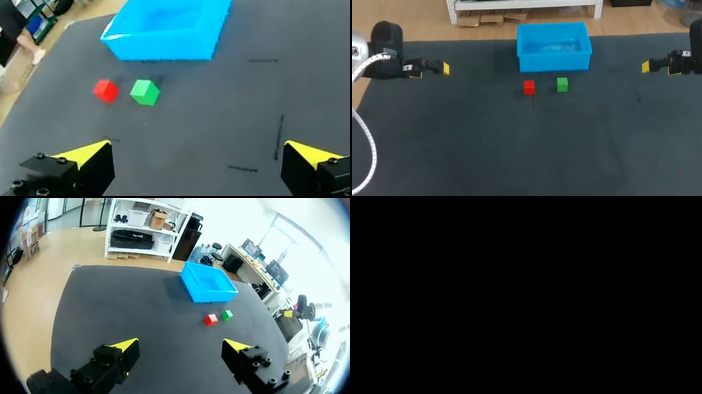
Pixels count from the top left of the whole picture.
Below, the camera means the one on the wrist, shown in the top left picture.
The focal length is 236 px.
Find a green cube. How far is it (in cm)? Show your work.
Position in the image: (144, 93)
Edge pixels: (133, 86), (157, 98)
Size in pixels = √((157 − 133)² + (98 − 86)²) = 27 px
Actual size ≈ 4.4 cm
Distance from the camera = focal length × actual size / size in pixels = 236 × 4.4 / 27 = 38.5 cm
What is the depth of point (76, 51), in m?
0.607
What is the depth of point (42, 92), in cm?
54.4
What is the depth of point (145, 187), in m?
0.278
